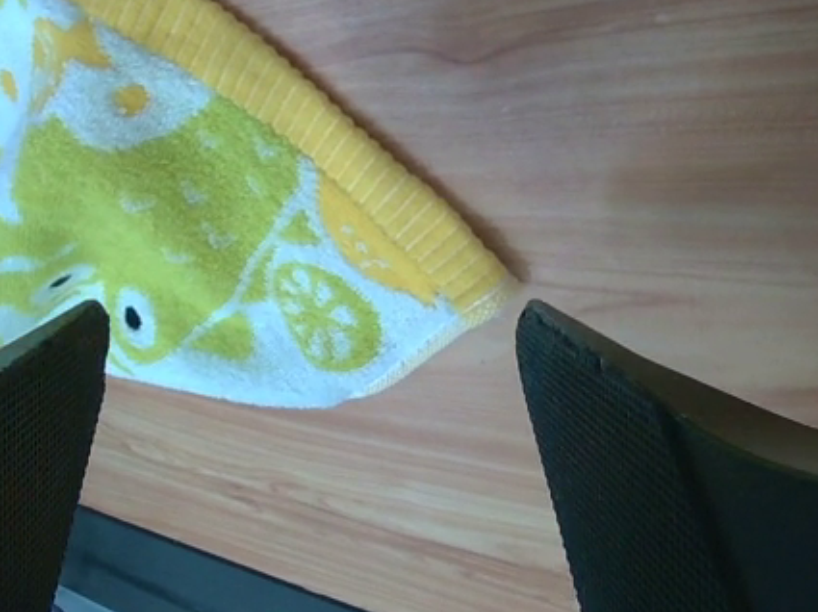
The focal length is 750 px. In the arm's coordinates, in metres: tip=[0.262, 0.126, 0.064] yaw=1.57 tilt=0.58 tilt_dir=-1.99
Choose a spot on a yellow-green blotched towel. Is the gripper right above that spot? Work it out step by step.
Yellow-green blotched towel: pixel (93, 139)
Going straight down, the gripper lands at: (408, 211)
Error right in the picture ~ -0.088 m
Error up in the picture ~ 0.002 m
Picture right, in the arm's axes = (cos(yaw), sin(yaw)) = (cos(1.57), sin(1.57)) = (0.001, 1.000)
Picture up, in the arm's axes = (-sin(yaw), cos(yaw)) = (-1.000, 0.001)
Move = error right * picture right + error up * picture up = -0.088 * (0.001, 1.000) + 0.002 * (-1.000, 0.001) = (-0.002, -0.088) m
Goal = tip + move = (0.262, 0.126) + (-0.002, -0.088) = (0.260, 0.038) m
Length of the move = sqrt((-0.002)**2 + (-0.088)**2) = 0.088 m
Lined up (within 0.02 m)? 0.088 >= 0.02, so no
